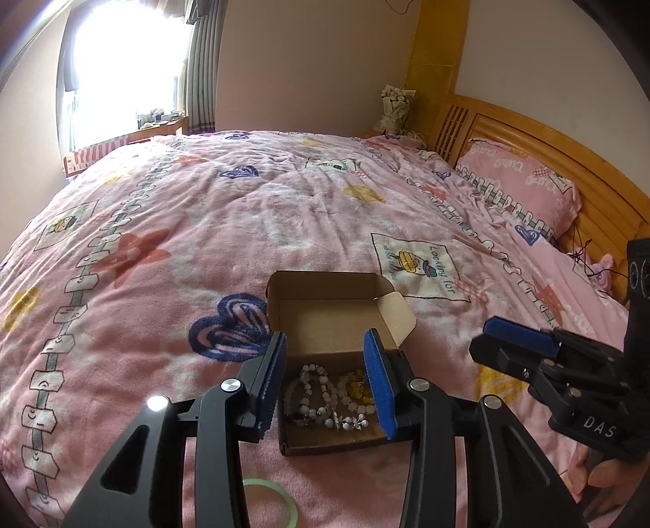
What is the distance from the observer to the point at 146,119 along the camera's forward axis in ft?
4.53

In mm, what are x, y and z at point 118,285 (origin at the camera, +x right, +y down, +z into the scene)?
(-323, 10, 295)

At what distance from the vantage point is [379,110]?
1634mm

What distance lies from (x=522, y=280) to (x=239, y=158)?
947 millimetres

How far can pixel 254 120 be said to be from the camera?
1554 millimetres

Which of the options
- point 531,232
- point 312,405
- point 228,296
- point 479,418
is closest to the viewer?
point 479,418

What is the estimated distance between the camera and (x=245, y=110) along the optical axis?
4.872ft

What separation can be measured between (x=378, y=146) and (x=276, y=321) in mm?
1244

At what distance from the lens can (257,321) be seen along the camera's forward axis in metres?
0.31

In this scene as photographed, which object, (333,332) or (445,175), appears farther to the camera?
(445,175)

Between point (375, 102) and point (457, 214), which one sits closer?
point (457, 214)

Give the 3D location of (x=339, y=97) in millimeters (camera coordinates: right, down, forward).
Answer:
(119, -1384, 1529)

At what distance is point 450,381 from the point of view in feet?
0.92

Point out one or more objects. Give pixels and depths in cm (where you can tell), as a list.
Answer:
- pink patterned fleece blanket [244,228]: 46.1 cm
- yellow beaded bracelet [358,390]

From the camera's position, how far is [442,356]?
30.7 cm

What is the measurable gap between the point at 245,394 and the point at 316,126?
1992mm

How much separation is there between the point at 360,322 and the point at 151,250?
0.38 m

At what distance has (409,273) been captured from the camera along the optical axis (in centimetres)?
43.0
